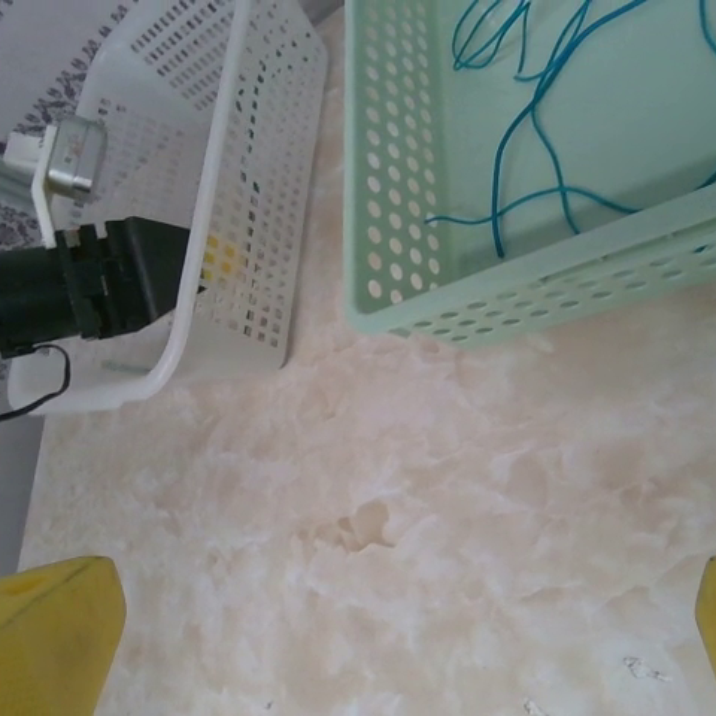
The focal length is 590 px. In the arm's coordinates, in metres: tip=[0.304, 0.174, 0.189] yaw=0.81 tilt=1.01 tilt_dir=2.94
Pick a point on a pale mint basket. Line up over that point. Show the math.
Pale mint basket: at (425, 123)
Spot straight below the gripper: (708, 577)
Offset right in the image ≈ -0.108 m
Offset up in the image ≈ 0.257 m
Image right, in the arm's axes = (cos(yaw), sin(yaw)) = (cos(0.81), sin(0.81)) = (0.689, 0.724)
Image up, in the arm's axes = (-sin(yaw), cos(yaw)) = (-0.724, 0.689)
Move = offset right × image right + offset up × image up = -0.108 × (0.689, 0.724) + 0.257 × (-0.724, 0.689) = (-0.260, 0.099) m
New position = tip + move = (0.304, 0.174) + (-0.260, 0.099) = (0.044, 0.273) m
Length of the move = √((-0.260)² + 0.099²) = 0.278 m
Lined up to begin with (within 0.02 m)? 0.278 ≥ 0.02, so no
